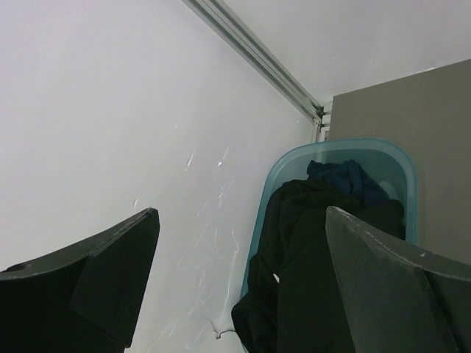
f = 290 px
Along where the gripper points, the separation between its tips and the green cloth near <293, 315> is 2.2 cm.
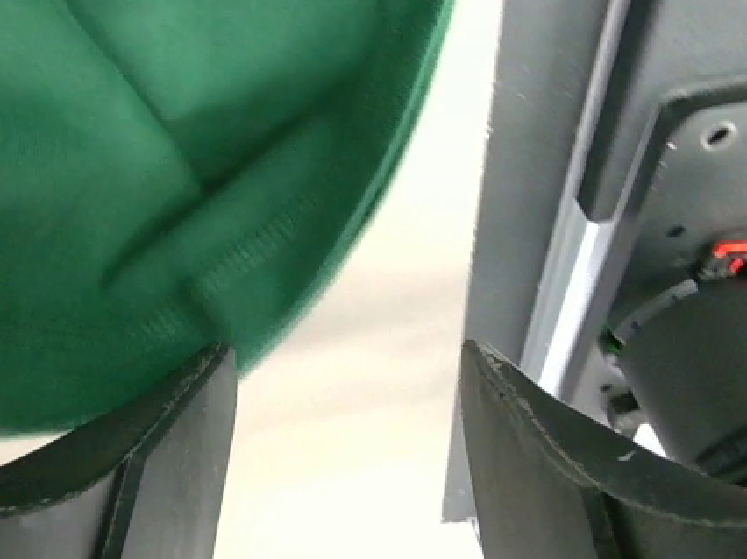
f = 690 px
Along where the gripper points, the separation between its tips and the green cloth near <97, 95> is 4.6 cm.
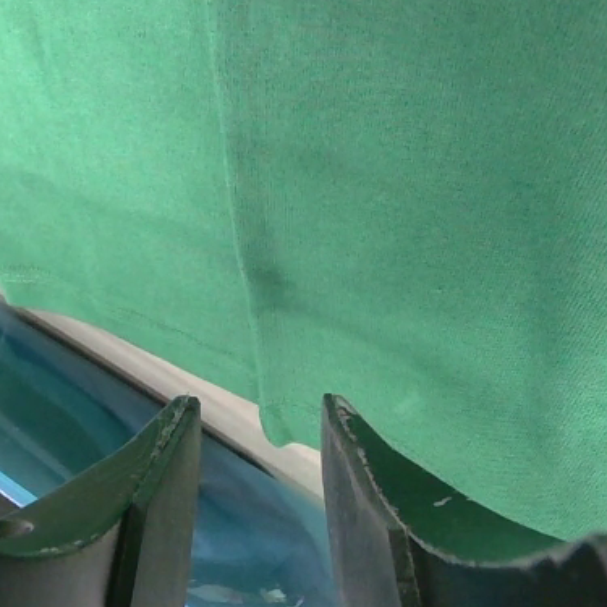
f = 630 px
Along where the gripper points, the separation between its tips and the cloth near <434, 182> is 2.2 cm.
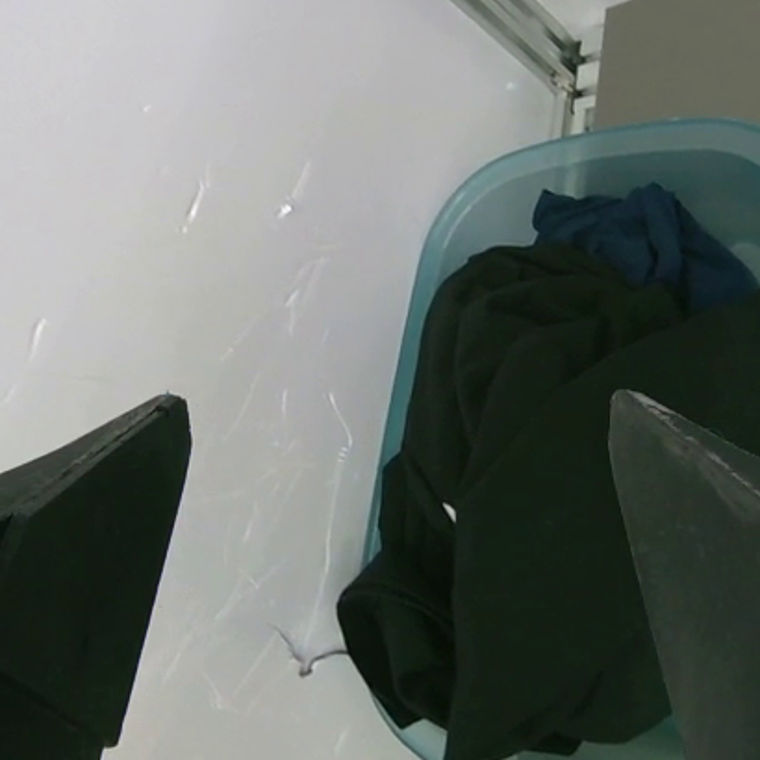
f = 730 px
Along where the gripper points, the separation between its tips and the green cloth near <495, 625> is 3.0 cm.
